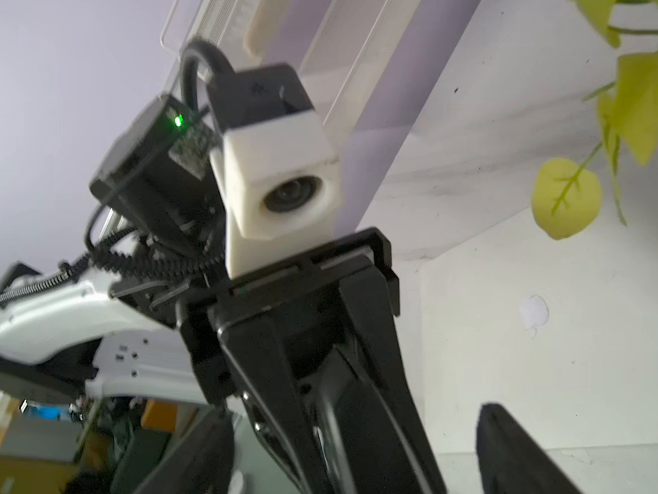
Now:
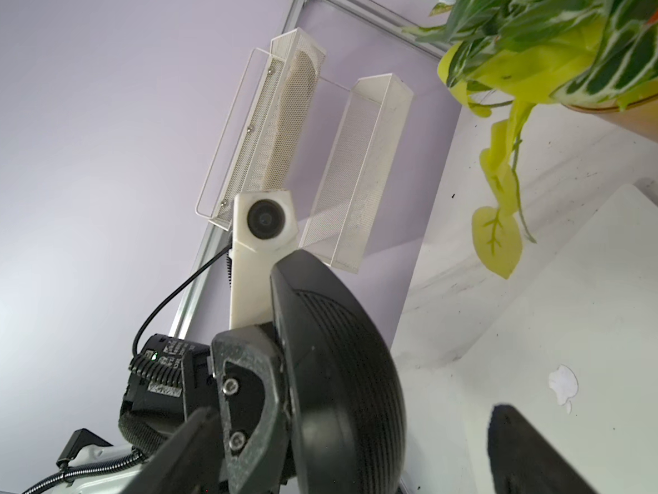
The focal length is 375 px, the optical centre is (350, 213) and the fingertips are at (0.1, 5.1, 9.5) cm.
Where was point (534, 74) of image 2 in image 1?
out of view
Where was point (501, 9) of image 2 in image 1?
out of view
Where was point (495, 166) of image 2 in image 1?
[620, 117]
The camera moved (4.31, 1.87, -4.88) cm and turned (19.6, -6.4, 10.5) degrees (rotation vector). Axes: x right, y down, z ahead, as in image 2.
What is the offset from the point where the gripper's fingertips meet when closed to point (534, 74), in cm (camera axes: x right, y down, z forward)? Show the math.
Match in image 1: out of view, so can't triangulate
Estimated depth ≈ 16.7 cm
Right of the camera ≈ 8.2 cm
Down from the camera ≈ -5.8 cm
Offset = (right, down, depth) − fingertips = (8.2, -5.8, 16.7) − (0.1, 5.1, 9.5) = (8.1, -10.9, 7.2) cm
If I closed now, would that point be between the fingertips? no
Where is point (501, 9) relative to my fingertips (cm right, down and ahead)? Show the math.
Match in image 1: out of view, so can't triangulate
Estimated depth ≈ 16.4 cm
Right of the camera ≈ 6.6 cm
Down from the camera ≈ -8.3 cm
Offset = (right, down, depth) − fingertips = (6.6, -8.3, 16.4) − (0.1, 5.1, 9.5) = (6.5, -13.4, 6.9) cm
If I closed now, would that point be between the fingertips? no
